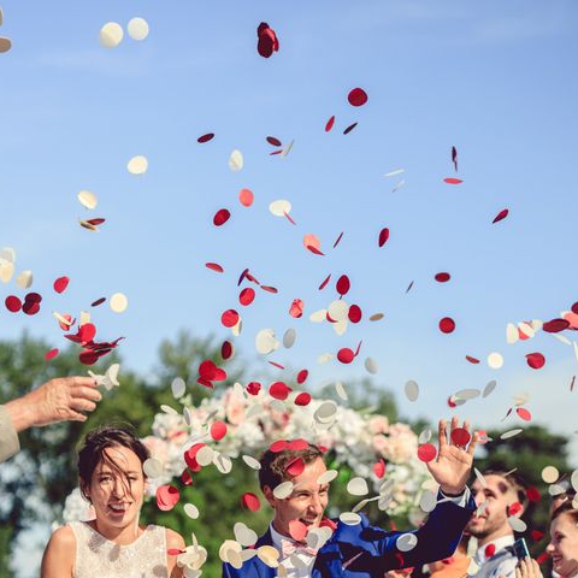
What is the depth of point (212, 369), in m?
5.336
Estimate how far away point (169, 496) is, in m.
5.426
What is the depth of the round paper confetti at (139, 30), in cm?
495.7
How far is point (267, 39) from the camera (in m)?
5.035
